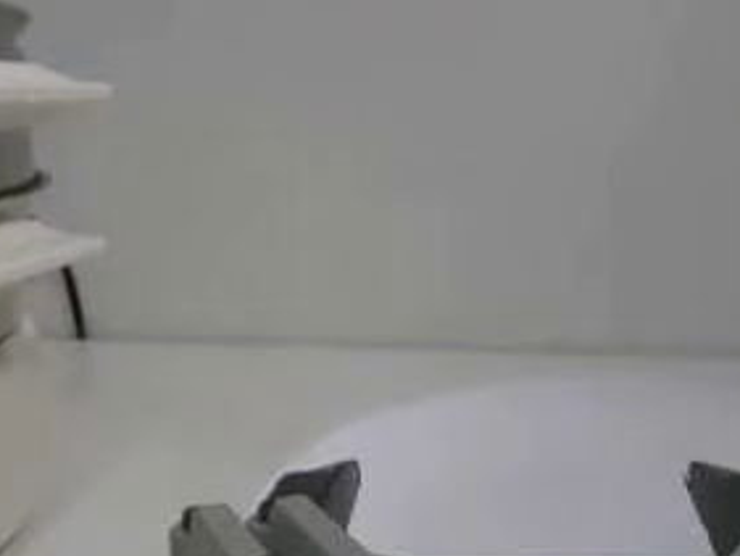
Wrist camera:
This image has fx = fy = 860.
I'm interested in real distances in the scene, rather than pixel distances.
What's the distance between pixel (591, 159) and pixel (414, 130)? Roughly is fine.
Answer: Around 126 mm, point to point.
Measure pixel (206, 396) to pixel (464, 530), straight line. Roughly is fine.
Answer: The distance is about 242 mm.
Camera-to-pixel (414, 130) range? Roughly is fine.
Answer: Around 611 mm.
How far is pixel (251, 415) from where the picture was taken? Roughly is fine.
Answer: Somewhere near 527 mm.
